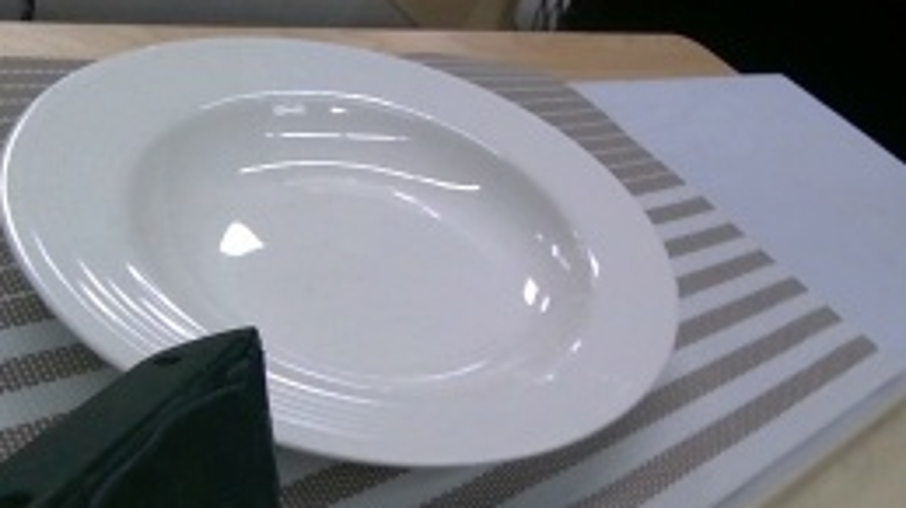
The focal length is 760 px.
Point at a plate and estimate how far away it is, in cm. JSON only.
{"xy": [330, 239], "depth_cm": 27.6}
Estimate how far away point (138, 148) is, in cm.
23.9
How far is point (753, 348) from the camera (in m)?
0.332
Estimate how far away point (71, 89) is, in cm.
23.5
